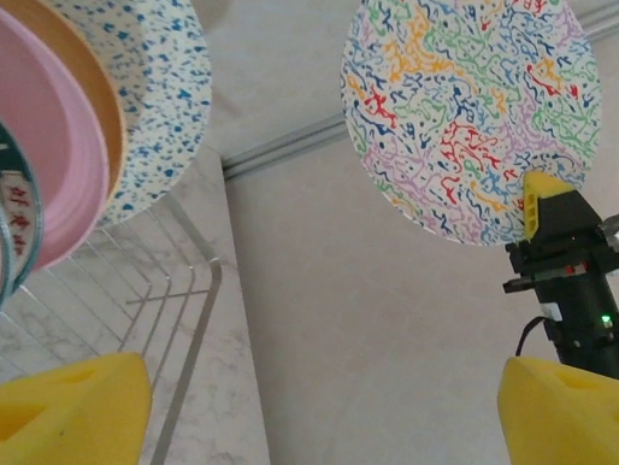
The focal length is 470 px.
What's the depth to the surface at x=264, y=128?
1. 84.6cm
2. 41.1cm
1
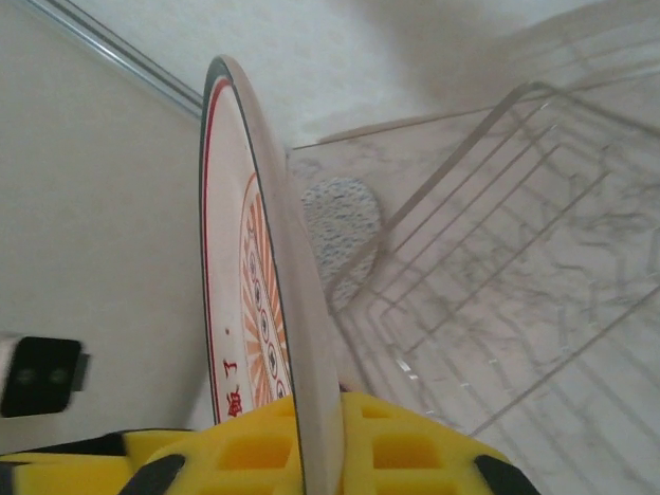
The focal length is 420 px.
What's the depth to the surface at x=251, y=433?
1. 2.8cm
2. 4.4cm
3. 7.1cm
3
